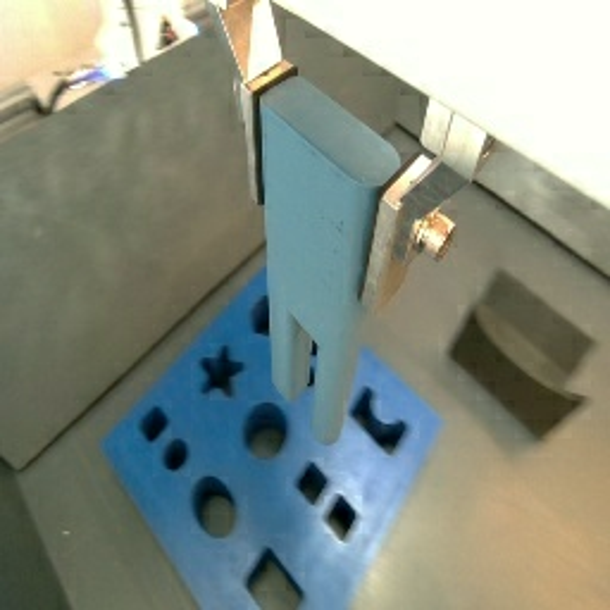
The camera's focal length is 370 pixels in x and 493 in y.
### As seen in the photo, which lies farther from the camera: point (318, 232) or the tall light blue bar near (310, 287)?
tall light blue bar near (310, 287)

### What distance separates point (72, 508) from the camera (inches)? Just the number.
14.5

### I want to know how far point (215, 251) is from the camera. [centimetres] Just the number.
47.5

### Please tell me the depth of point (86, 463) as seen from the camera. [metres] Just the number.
0.388

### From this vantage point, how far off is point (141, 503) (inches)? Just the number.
12.8

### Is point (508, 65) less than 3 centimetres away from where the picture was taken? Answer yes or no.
no

